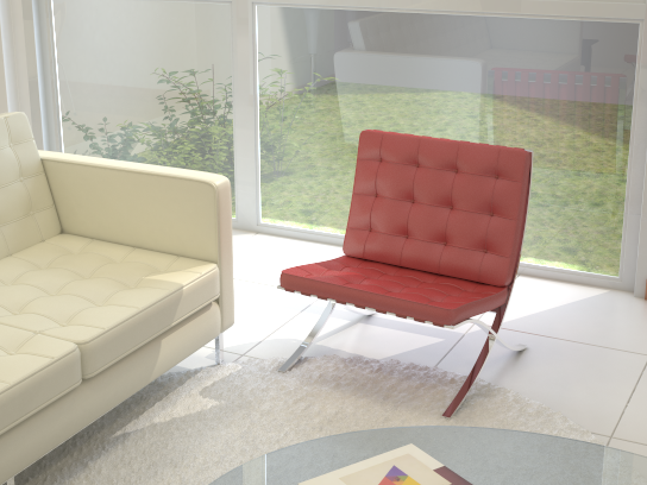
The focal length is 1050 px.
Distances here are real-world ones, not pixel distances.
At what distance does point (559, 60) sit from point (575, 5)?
244 millimetres

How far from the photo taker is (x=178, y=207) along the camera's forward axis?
150 inches

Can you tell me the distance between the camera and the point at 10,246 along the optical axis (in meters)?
3.84

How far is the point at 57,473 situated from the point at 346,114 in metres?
2.46

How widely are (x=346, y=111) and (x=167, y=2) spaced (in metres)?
1.13

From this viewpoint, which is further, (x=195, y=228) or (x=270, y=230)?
(x=270, y=230)

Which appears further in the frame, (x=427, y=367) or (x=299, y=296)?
(x=299, y=296)

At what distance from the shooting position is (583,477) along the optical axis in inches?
98.6

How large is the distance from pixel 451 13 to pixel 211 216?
1.66m

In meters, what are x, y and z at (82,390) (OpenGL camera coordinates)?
(-0.73, -0.45, -3.18)

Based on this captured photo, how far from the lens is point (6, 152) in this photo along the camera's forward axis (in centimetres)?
388

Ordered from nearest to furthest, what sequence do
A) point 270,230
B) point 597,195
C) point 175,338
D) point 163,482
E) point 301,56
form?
point 163,482, point 175,338, point 597,195, point 301,56, point 270,230

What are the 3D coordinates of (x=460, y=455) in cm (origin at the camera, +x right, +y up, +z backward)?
(33, -52, -259)

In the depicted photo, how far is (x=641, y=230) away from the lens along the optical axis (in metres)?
4.56

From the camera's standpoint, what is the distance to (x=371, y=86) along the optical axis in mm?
4999

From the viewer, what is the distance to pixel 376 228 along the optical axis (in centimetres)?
412

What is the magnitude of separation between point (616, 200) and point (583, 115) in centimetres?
40

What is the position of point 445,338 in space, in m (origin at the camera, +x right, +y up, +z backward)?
(0.49, -0.38, -4.24)

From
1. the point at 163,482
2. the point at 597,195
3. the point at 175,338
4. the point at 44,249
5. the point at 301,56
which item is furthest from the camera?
the point at 301,56

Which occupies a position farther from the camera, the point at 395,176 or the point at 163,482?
the point at 395,176

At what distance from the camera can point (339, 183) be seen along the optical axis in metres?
5.23

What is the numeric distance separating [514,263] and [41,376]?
1.79 meters

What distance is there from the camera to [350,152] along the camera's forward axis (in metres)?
5.15
